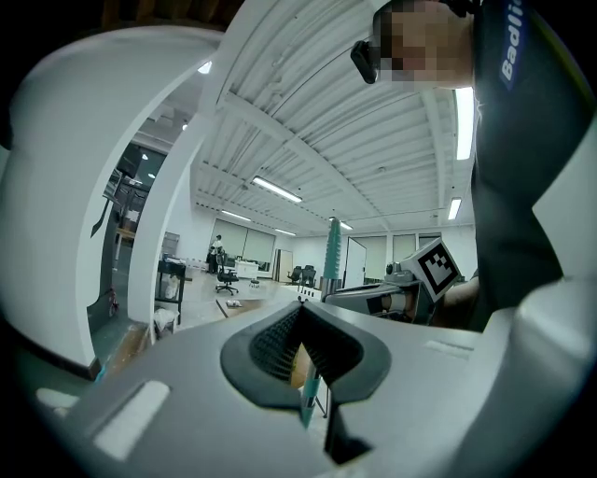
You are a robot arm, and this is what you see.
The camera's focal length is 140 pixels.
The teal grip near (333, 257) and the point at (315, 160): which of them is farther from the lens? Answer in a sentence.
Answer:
Of the teal grip near (333, 257) and the point at (315, 160), the one sitting further away is the point at (315, 160).
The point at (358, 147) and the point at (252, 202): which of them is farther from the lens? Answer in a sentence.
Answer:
Of the point at (358, 147) and the point at (252, 202), the one sitting further away is the point at (252, 202).
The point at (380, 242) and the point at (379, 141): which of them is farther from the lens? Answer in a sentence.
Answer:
Of the point at (380, 242) and the point at (379, 141), the one sitting further away is the point at (380, 242).
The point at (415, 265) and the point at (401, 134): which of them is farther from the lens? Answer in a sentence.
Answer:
Of the point at (415, 265) and the point at (401, 134), the one sitting further away is the point at (401, 134).
